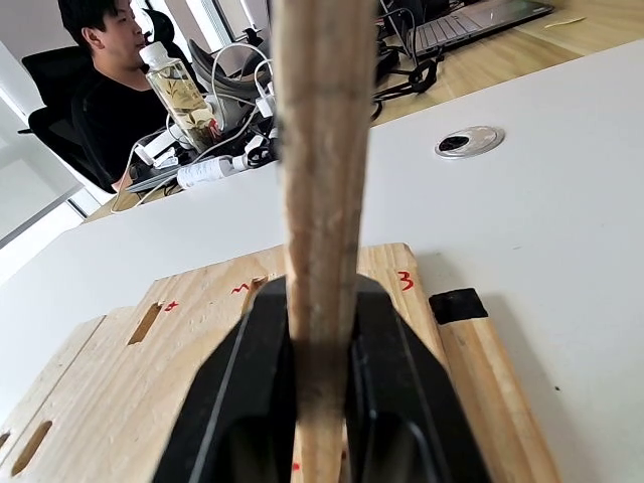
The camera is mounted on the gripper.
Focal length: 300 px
From where the picture was taken, the spot at pixel column 377, row 215 is about 26.1 cm away.
From the camera's viewpoint, the farther of the spot at pixel column 524, row 74 and the spot at pixel column 224, row 72 is the spot at pixel column 224, row 72.
The depth of the spot at pixel column 603, row 193 is 18.7 cm.
As the crow flies, the spot at pixel column 524, row 74 to the spot at pixel column 224, row 72 is 49.7 cm.
